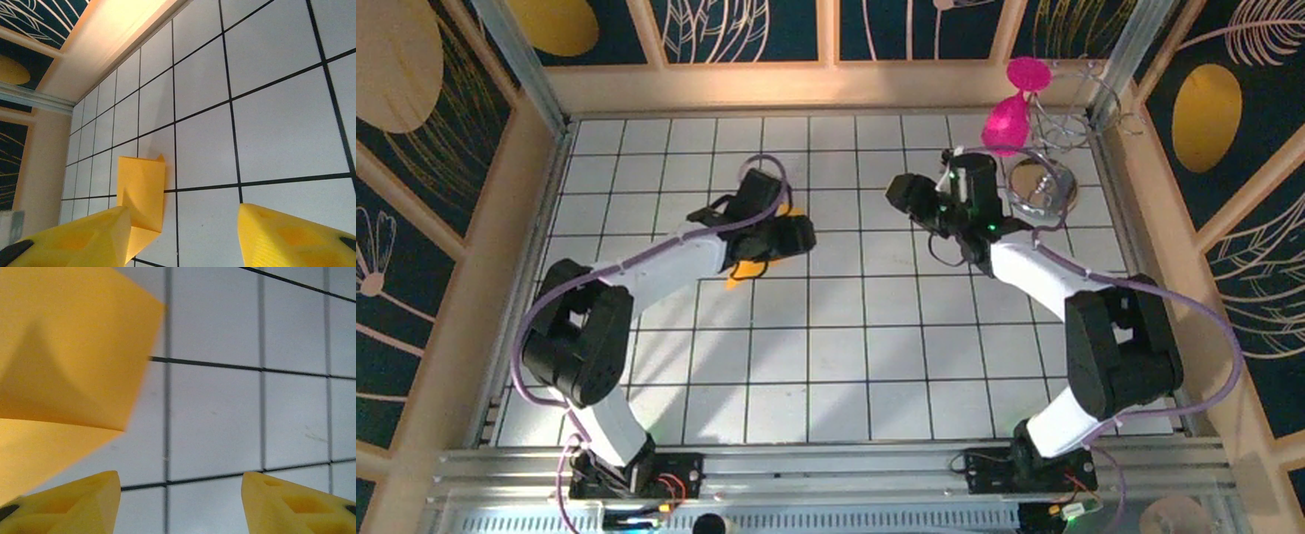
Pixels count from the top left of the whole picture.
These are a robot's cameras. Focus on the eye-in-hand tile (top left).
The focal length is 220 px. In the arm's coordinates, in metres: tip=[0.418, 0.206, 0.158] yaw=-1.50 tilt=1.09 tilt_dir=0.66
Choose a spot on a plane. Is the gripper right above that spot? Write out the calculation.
Plane: at (142, 192)
Going straight down, the gripper lands at: (305, 215)
Offset right in the picture ≈ -0.215 m
Offset up in the picture ≈ 0.038 m
Picture right, in the arm's axes = (cos(yaw), sin(yaw)) = (cos(-1.50), sin(-1.50)) = (0.071, -0.997)
Picture up, in the arm's axes = (-sin(yaw), cos(yaw)) = (0.997, 0.071)
Move = offset right * picture right + offset up * picture up = -0.215 * (0.071, -0.997) + 0.038 * (0.997, 0.071) = (0.023, 0.217) m
Goal = tip + move = (0.418, 0.206) + (0.023, 0.217) = (0.441, 0.423) m
Length of the move = sqrt(0.023^2 + 0.217^2) = 0.218 m
Lined up (within 0.02 m)? 0.218 >= 0.02, so no
